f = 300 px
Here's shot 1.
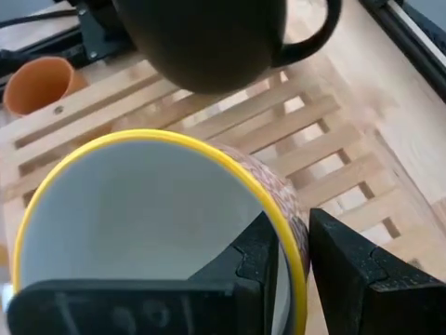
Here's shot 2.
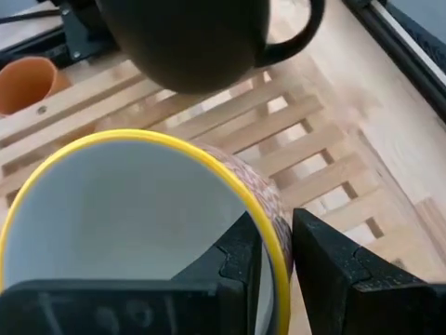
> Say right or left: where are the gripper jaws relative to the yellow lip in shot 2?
Right
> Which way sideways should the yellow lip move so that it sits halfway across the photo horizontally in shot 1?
Right
